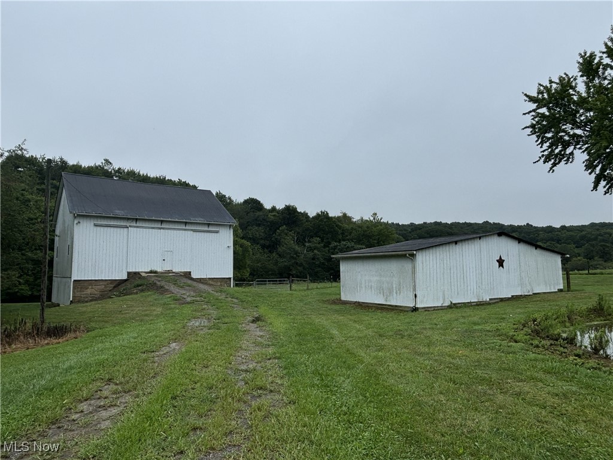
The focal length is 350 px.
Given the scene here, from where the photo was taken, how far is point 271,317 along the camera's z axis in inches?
394

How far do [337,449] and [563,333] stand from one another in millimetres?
6437

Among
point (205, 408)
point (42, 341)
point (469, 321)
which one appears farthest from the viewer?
point (469, 321)

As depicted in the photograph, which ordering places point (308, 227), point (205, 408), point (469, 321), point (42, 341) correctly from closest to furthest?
point (205, 408), point (42, 341), point (469, 321), point (308, 227)

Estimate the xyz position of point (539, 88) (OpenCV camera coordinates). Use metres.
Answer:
(9.45, -5.72, 14.23)

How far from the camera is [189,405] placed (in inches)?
146

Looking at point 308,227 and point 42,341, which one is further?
point 308,227

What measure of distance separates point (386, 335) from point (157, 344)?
15.6 ft

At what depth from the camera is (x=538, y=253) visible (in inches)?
669

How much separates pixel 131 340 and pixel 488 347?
672cm

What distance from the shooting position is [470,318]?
9.91m

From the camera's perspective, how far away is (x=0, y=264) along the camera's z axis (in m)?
13.9

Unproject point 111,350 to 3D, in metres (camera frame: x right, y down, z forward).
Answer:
(-3.33, 2.05, 6.00)

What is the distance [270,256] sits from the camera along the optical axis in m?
54.8

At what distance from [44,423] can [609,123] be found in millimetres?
13003

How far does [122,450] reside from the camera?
282 centimetres

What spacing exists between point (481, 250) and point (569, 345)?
8.75 meters

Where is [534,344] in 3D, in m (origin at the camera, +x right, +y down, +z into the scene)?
(4.25, 2.12, 6.52)

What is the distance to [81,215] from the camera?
19.5m

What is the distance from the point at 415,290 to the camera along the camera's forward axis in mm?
12977

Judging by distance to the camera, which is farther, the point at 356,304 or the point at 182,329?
the point at 356,304

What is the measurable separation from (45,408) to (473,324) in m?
8.73

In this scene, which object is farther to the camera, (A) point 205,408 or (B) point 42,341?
(B) point 42,341
